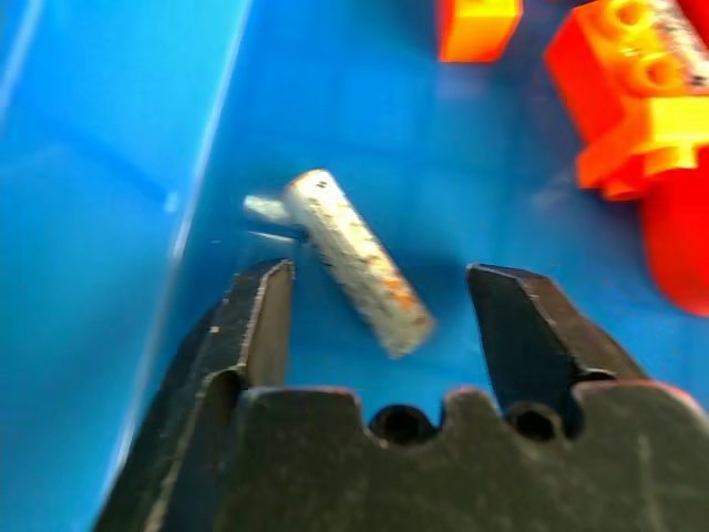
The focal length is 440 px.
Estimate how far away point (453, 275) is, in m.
0.106
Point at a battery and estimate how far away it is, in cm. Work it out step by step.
Location: (362, 268)
Edges: (299, 178), (417, 345)
Size in the image = sqrt((417 - 299)**2 + (345 - 178)**2) = 204 px
Actual size ~ 4.6 cm
Distance from the camera = focal length * actual size / size in the image = 440 * 4.6 / 204 = 9.9 cm
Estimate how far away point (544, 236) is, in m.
0.108
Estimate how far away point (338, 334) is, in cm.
10.3
